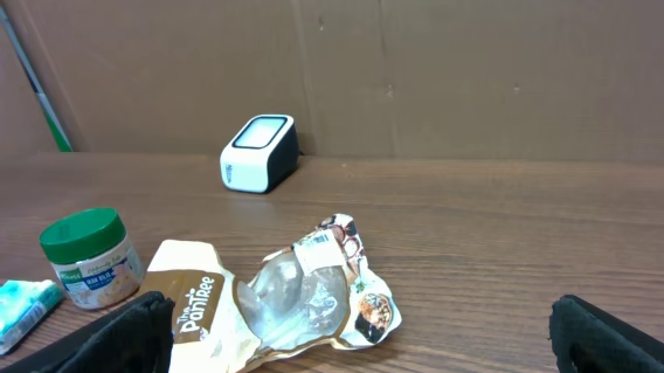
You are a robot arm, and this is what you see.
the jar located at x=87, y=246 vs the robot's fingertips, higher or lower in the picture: higher
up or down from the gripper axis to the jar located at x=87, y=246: down
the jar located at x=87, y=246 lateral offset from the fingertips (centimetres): left by 26.7
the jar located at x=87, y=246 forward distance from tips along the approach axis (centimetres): 21.8
